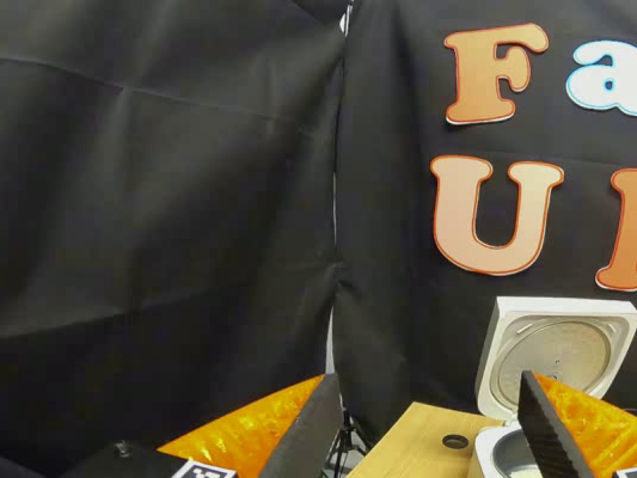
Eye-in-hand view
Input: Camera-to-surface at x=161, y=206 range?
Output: 25 inches
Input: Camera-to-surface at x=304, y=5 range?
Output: 33 inches
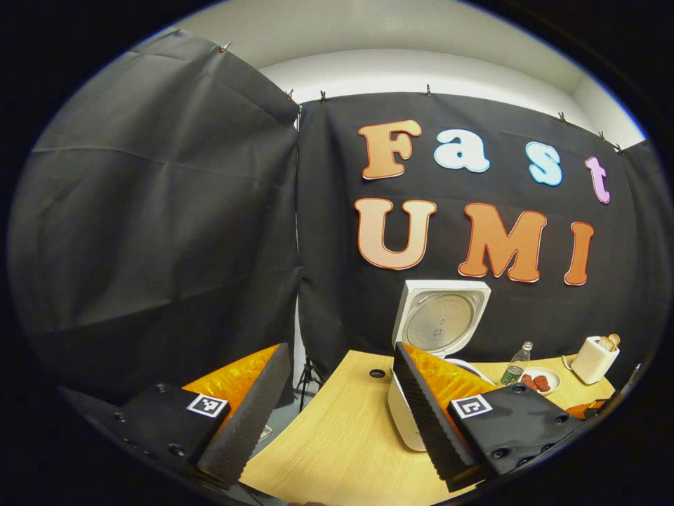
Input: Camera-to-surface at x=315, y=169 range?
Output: 38 inches
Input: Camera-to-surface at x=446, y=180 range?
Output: 30 inches
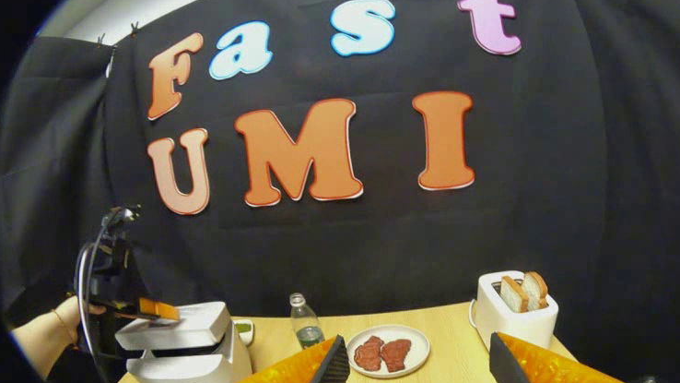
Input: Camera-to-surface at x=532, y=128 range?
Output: 28 inches
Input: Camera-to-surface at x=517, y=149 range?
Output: 28 inches
